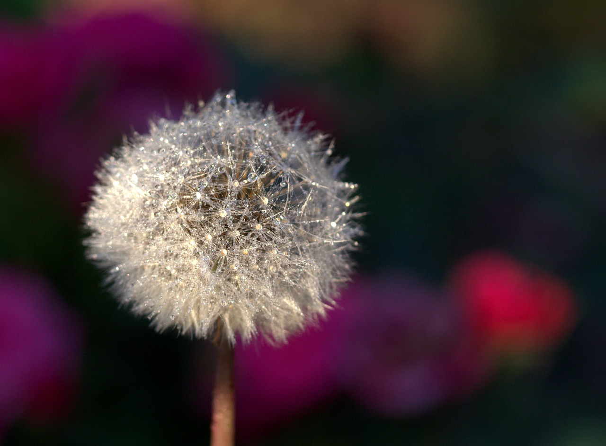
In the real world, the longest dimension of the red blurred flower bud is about 0.04 m.
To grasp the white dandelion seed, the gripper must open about 0.05 m.
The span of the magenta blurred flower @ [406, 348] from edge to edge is 0.04 m.
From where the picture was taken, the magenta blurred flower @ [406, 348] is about 0.23 m away.
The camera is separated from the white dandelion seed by 0.14 m.
